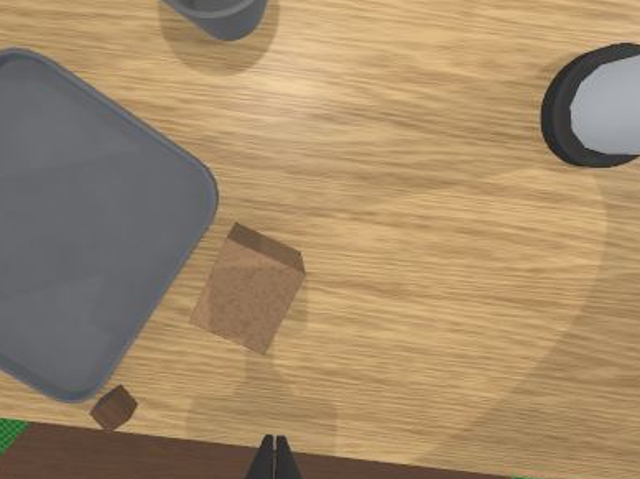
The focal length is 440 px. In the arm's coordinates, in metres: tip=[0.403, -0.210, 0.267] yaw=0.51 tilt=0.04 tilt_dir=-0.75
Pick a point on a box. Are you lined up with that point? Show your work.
Box: pixel (249, 288)
Where the gripper would land: (275, 282)
Error right in the picture ≈ -0.019 m
Error up in the picture ≈ -0.005 m
Picture right, in the arm's axes = (cos(yaw), sin(yaw)) = (cos(0.51), sin(0.51)) = (0.873, 0.488)
Picture up, in the arm's axes = (-sin(yaw), cos(yaw)) = (-0.488, 0.873)
Move = error right × picture right + error up × picture up = -0.019 × (0.873, 0.488) + (-0.005) × (-0.488, 0.873) = (-0.014, -0.014) m
New position = tip + move = (0.403, -0.210) + (-0.014, -0.014) = (0.389, -0.224) m
Distance to move = √((-0.014)² + (-0.014)²) = 0.01980 m
Lined up (within 0.02 m)? 0.01980 < 0.02, so yes
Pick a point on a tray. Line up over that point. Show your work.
Tray: pixel (48, 227)
Where the gripper would land: (275, 282)
Error right in the picture ≈ -0.198 m
Error up in the picture ≈ 0.023 m
Picture right, in the arm's axes = (cos(yaw), sin(yaw)) = (cos(0.51), sin(0.51)) = (0.873, 0.488)
Picture up, in the arm's axes = (-sin(yaw), cos(yaw)) = (-0.488, 0.873)
Move = error right × picture right + error up × picture up = -0.198 × (0.873, 0.488) + 0.023 × (-0.488, 0.873) = (-0.184, -0.077) m
New position = tip + move = (0.403, -0.210) + (-0.184, -0.077) = (0.219, -0.287) m
Distance to move = √((-0.184)² + (-0.077)²) = 0.199 m
Already lined up (within 0.02 m)? 0.199 ≥ 0.02, so no
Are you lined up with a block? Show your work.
Block: pixel (114, 409)
Where the gripper would land: (275, 282)
Error right in the picture ≈ -0.143 m
Error up in the picture ≈ -0.138 m
Picture right, in the arm's axes = (cos(yaw), sin(yaw)) = (cos(0.51), sin(0.51)) = (0.873, 0.488)
Picture up, in the arm's axes = (-sin(yaw), cos(yaw)) = (-0.488, 0.873)
Move = error right × picture right + error up × picture up = -0.143 × (0.873, 0.488) + (-0.138) × (-0.488, 0.873) = (-0.057, -0.190) m
New position = tip + move = (0.403, -0.210) + (-0.057, -0.190) = (0.346, -0.400) m
Distance to move = √((-0.057)² + (-0.190)²) = 0.198 m
Lined up (within 0.02 m)? 0.198 ≥ 0.02, so no
